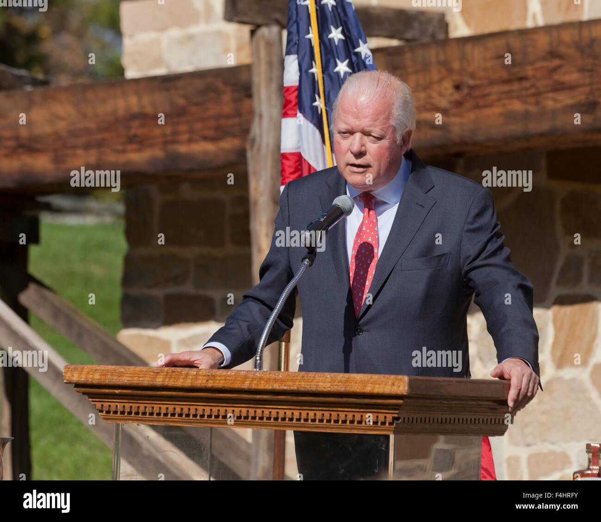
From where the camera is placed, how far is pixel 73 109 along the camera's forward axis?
974 centimetres

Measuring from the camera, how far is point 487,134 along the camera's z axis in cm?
762

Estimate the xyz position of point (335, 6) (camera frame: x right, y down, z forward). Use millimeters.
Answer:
(156, -1121, 8047)

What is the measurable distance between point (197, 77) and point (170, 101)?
9.5 inches

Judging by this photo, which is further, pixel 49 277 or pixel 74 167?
pixel 49 277

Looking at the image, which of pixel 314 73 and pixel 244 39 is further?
pixel 244 39

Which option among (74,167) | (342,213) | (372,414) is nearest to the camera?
(372,414)

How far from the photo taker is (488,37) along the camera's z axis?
24.8 feet

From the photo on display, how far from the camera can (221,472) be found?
13.9 ft

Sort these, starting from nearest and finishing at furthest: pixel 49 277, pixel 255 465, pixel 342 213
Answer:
pixel 342 213 < pixel 255 465 < pixel 49 277

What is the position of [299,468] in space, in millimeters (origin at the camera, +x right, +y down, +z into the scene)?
(-2, 437, 3854)

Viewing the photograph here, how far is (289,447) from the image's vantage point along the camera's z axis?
8516mm

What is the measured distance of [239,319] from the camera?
16.6 feet

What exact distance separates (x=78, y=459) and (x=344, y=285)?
13280mm

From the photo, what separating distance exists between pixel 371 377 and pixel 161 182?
21.1ft

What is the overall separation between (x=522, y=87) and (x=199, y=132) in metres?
2.14

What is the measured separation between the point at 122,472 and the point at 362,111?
4.21 ft

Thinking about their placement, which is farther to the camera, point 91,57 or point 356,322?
point 91,57

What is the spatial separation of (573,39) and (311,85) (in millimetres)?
1268

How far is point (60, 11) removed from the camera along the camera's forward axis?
4222 cm

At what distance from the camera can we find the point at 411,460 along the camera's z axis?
357cm

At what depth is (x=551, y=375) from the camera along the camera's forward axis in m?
9.78

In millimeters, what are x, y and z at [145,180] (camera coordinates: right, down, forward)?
(-828, -430, 9789)
